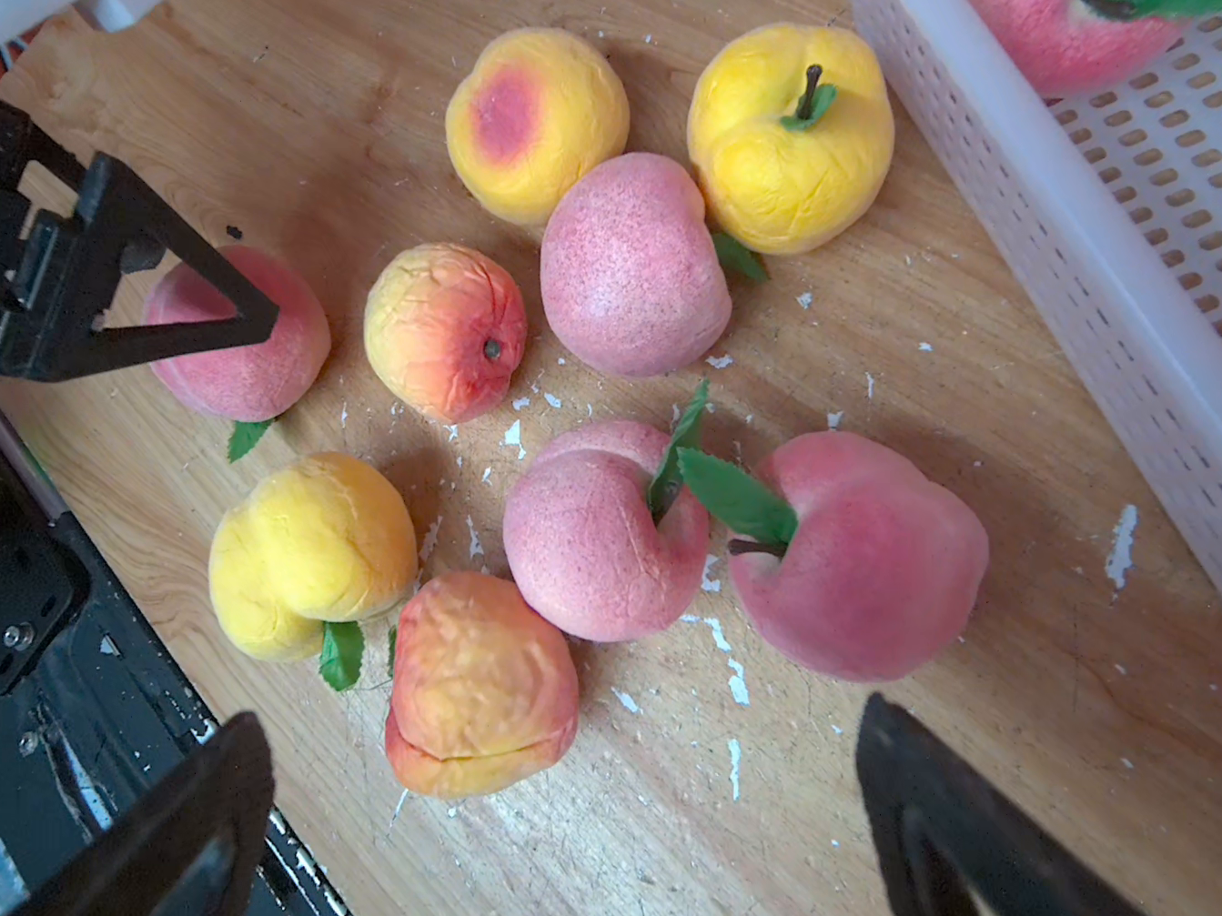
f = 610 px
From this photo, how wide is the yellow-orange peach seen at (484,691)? ~6.5 centimetres.
